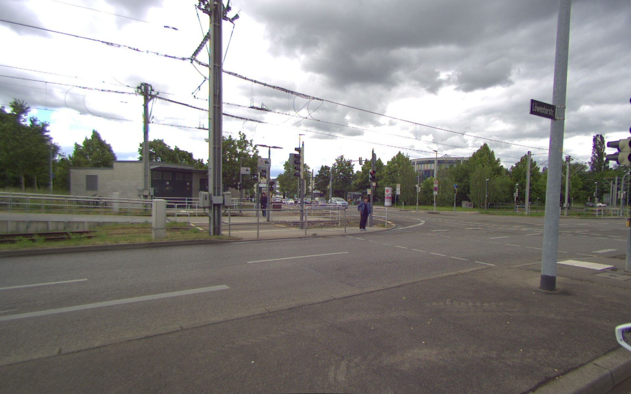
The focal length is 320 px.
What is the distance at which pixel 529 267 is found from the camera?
7034 mm

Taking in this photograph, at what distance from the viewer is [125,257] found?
7.33m

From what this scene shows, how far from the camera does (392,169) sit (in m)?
74.6

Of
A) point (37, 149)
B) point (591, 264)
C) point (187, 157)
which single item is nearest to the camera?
point (591, 264)

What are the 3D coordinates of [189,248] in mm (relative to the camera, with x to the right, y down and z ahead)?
(-3452, 1277, 8687)

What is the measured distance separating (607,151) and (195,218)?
16034 mm

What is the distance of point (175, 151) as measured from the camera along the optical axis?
5916 cm

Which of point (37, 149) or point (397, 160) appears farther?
point (397, 160)

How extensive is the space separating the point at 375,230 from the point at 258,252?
7.02 metres

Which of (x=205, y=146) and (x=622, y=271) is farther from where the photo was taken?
(x=205, y=146)

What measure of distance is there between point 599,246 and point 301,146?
11.6 metres

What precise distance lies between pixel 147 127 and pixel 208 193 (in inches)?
558

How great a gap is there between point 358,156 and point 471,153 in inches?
1475

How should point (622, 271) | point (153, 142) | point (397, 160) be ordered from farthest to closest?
point (397, 160) → point (153, 142) → point (622, 271)

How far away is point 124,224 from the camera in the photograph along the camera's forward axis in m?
13.8

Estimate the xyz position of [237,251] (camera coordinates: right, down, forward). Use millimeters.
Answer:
(-2096, 1296, 8389)

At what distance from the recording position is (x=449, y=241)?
36.5 ft

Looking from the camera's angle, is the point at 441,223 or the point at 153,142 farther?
the point at 153,142

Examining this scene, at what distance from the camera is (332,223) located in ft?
55.0

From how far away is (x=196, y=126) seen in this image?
21352 millimetres

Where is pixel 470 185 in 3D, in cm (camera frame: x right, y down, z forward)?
(2611, -228, 5528)

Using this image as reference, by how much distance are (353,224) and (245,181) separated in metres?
18.7

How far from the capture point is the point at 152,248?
8633mm
